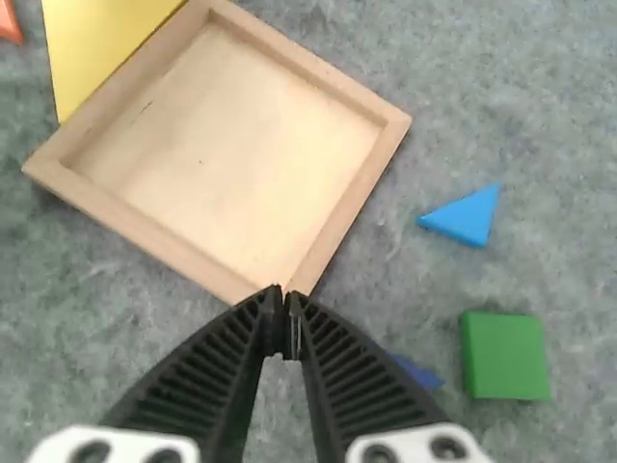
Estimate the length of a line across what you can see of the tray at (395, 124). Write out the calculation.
Physical span ≈ 12.3 cm
Edge pixels: (110, 76), (348, 228)
Span in the image = √((348 − 110)² + (228 − 76)²) = 282 px
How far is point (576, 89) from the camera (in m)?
0.25
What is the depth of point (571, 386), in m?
0.19
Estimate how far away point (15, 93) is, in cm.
18.3
